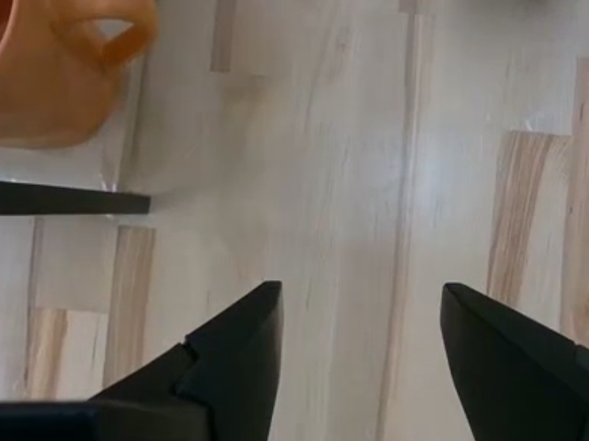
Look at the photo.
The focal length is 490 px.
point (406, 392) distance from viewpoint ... 11.2 inches
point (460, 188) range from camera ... 11.2 inches
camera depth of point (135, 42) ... 7.7 inches
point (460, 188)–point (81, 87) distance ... 8.1 inches
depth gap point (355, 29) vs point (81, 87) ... 3.0 inches
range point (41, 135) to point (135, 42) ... 2.2 inches
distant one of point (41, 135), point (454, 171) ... point (454, 171)
